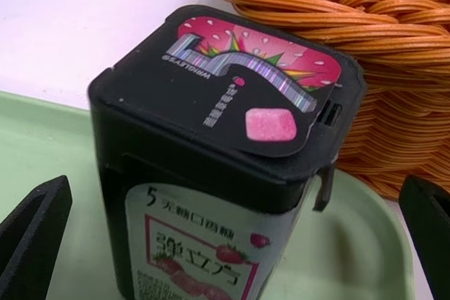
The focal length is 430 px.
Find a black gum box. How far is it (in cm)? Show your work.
Position in the image: (224, 106)
Edge pixels: (94, 134), (299, 206)
Apparent span = sqrt((299 - 94)^2 + (206 - 134)^2) = 217 px
True span ≈ 3.9 cm
Depth = focal length * true span / apparent span = 430 * 3.9 / 217 = 7.7 cm
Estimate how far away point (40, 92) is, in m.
0.199
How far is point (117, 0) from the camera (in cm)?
25.5
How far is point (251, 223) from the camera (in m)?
0.075
